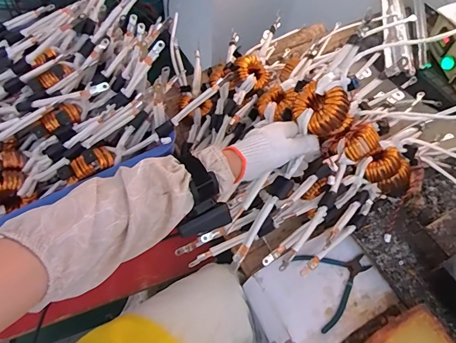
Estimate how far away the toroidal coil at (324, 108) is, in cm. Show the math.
Edge pixels: (291, 108), (349, 108)
Physical size parallel to the image plane: about 8.5 cm
Size in pixels = 349 - 291 = 58 px
Focal length: about 360 px
Depth = focal length * physical size / size in pixels = 360 * 8.5 / 58 = 52.8 cm
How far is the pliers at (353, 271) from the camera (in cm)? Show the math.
Edge pixels: (324, 257), (324, 333)
Physical size parallel to the image plane: about 12.9 cm
Size in pixels = 333 - 257 = 76 px
Depth = focal length * physical size / size in pixels = 360 * 12.9 / 76 = 61.1 cm
